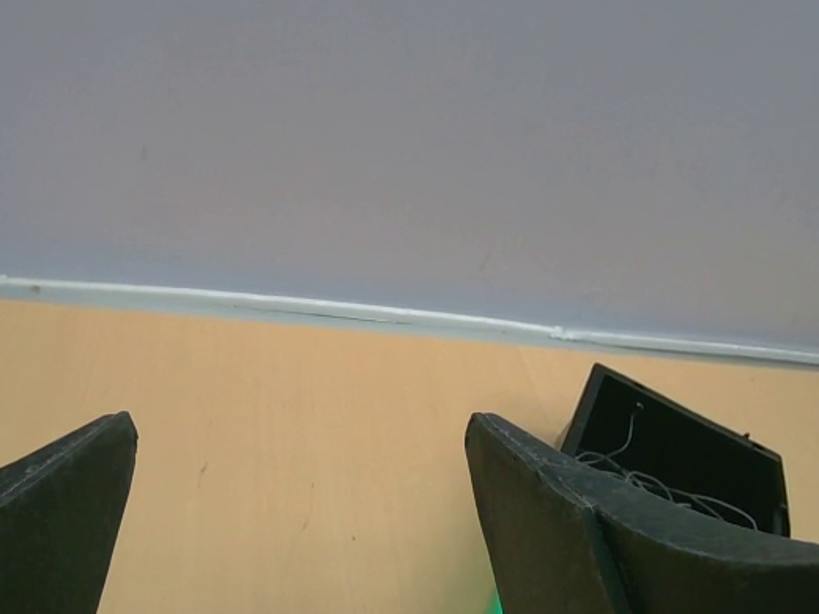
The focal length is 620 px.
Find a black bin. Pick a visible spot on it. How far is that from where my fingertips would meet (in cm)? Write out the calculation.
Where the fingertips would meet: pixel (299, 425), depth ≈ 14.9 cm
Black bin: pixel (674, 444), depth ≈ 45.6 cm
Ahead = object depth − fingertip depth = 45.6 − 14.9 = 30.7 cm
Right of the fingertips ≈ 26.8 cm
Down from the fingertips ≈ 4.8 cm
Straight-line distance = √(ahead² + right² + down²) = √(30.7² + 26.8² + 4.8²) = 41.0 cm
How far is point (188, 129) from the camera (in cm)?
45.6
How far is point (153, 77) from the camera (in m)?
0.426
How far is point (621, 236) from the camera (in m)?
0.556
